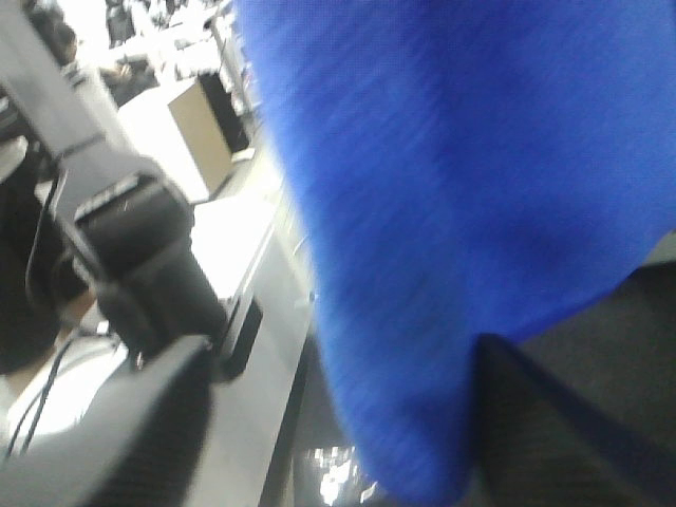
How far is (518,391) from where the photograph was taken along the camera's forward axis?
9.5cm

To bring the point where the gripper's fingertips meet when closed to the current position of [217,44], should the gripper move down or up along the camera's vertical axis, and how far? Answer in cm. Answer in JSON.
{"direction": "up", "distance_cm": 123.0}

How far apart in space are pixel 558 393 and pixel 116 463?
0.229 ft

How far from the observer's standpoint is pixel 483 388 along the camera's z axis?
11.1 cm

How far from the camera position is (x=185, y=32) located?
3322mm

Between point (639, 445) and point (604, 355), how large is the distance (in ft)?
0.94

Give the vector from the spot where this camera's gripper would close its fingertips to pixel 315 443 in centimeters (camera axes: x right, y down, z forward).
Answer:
(-1.5, 10.6, 23.0)

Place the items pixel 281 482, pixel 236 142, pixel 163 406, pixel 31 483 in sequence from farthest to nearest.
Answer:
pixel 236 142, pixel 281 482, pixel 163 406, pixel 31 483

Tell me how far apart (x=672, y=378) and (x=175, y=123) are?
274.8 centimetres

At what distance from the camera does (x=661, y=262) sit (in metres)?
0.37

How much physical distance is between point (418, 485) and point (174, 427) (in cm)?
4.7

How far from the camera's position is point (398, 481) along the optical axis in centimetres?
10.2

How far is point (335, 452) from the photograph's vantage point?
33.9 cm

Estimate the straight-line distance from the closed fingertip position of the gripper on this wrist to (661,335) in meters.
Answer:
0.29

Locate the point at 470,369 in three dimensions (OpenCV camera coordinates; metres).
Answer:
(0.027, 0.027, 0.107)

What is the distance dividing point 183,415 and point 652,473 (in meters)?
0.08

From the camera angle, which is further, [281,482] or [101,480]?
[281,482]

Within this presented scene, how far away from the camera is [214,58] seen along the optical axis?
11.113 feet

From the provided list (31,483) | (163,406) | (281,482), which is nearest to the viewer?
(31,483)

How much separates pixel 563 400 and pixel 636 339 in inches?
11.26

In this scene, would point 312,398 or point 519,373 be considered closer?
point 519,373

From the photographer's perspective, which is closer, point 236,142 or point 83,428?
point 83,428

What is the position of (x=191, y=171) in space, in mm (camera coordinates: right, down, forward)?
(-791, -343, 2860)

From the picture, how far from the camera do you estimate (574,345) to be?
13.43 inches

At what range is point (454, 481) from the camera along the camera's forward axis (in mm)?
105

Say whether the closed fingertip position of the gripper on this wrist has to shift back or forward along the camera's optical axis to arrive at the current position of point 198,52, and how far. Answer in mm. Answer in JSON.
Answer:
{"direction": "forward", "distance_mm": 3244}

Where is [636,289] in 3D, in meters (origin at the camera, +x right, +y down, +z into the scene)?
(0.200, 0.037, 0.358)
